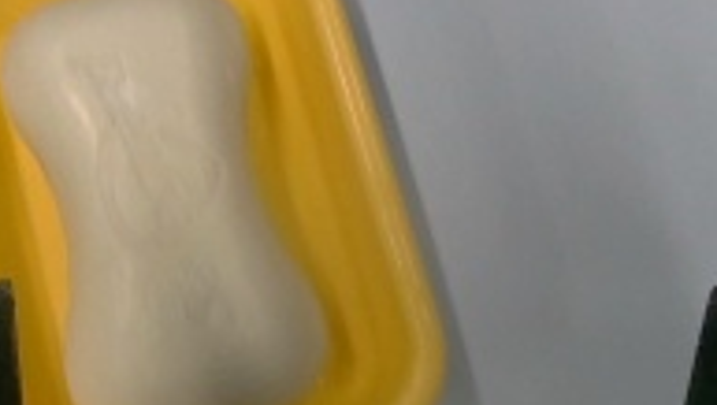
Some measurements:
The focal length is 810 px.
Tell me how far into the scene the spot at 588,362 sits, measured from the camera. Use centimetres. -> I'd estimate 19.6 cm.
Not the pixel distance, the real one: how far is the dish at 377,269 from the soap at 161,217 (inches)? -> Around 1.7 in, point to point.
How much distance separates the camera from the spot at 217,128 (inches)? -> Maybe 6.0 in.
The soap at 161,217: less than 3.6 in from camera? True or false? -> false
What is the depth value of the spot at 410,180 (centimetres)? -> It's roughly 20.0 cm from the lens.
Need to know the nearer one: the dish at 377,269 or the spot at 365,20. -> The dish at 377,269 sits closer.
